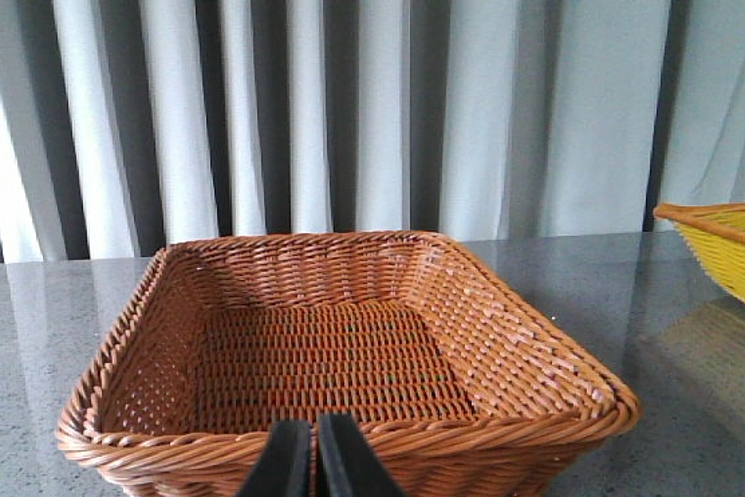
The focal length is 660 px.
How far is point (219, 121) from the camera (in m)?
0.75
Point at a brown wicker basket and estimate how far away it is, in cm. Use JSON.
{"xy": [241, 334], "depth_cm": 50.2}
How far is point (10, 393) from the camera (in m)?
0.44
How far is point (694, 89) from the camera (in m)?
0.78
